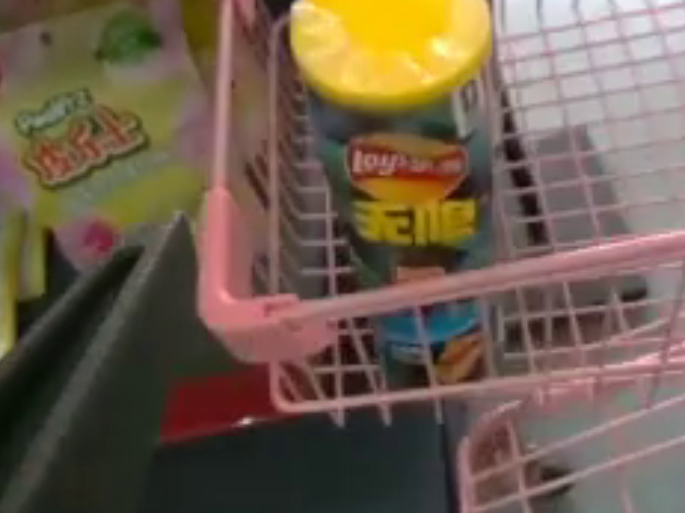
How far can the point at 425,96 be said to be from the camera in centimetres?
31.9

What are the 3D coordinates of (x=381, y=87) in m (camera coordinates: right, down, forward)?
(0.013, -0.055, 0.319)

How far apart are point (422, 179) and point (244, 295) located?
0.099 meters

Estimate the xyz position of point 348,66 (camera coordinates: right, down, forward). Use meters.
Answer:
(0.003, -0.062, 0.323)

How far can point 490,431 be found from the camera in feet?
3.296

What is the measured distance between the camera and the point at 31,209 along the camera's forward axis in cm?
65.1

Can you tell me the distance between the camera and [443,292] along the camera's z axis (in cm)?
36.5

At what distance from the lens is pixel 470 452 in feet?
3.163

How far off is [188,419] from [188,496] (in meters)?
0.434

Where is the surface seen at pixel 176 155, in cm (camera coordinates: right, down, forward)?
(-10.0, -6.2, 62.4)

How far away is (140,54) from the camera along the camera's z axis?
59.5 cm

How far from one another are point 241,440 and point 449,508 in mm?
251

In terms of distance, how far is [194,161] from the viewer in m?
0.630

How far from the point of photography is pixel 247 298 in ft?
1.356

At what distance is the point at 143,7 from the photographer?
1.952 feet

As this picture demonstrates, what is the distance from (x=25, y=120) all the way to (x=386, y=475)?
0.538 meters
